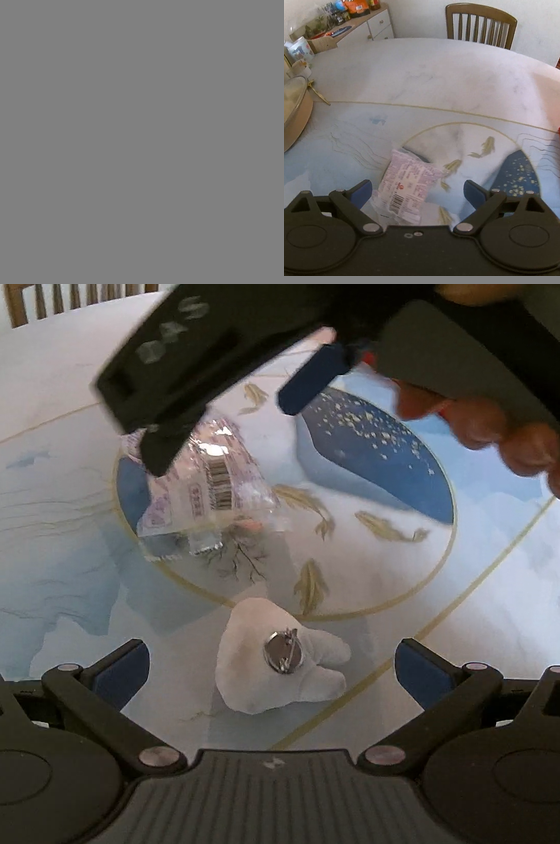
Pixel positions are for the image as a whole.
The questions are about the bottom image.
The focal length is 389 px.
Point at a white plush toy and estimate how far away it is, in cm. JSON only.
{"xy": [277, 661], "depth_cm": 15.5}
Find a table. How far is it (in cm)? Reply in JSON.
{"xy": [20, 543], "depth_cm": 20.0}
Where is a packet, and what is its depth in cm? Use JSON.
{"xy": [205, 491], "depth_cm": 18.6}
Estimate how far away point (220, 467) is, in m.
0.190
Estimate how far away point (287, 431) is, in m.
0.289
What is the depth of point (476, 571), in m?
0.235
